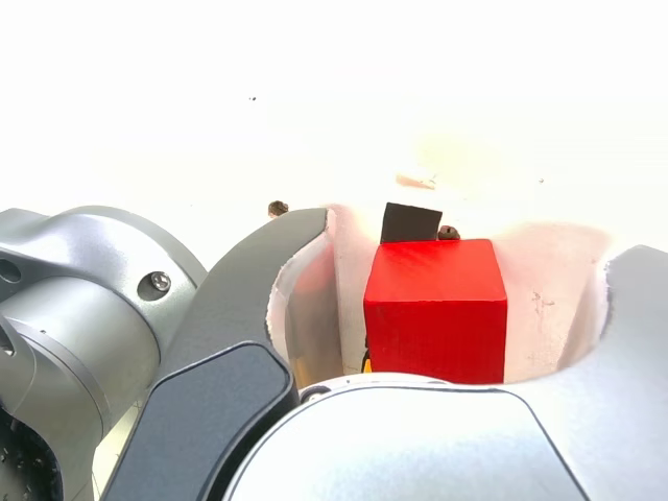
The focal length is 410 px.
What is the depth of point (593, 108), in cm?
12.1
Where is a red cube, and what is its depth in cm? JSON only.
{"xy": [436, 311], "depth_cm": 11.5}
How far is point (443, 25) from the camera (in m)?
0.121
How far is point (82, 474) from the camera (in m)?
0.141
